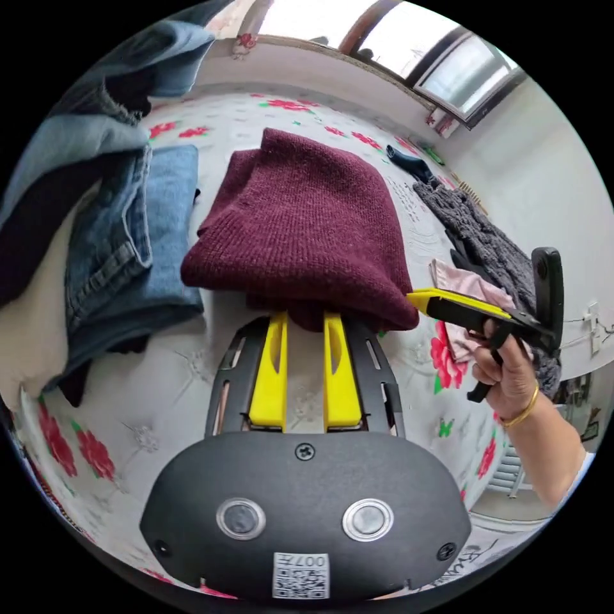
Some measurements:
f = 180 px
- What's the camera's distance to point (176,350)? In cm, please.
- Somewhere near 17.9 cm.
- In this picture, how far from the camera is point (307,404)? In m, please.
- Approximately 0.197 m.
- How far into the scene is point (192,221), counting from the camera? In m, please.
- Somewhere near 0.225 m.
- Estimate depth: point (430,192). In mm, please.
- The camera is 492 mm from point (430,192).
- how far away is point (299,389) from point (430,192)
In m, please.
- 0.773 m
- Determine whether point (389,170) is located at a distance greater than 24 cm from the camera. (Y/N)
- Y
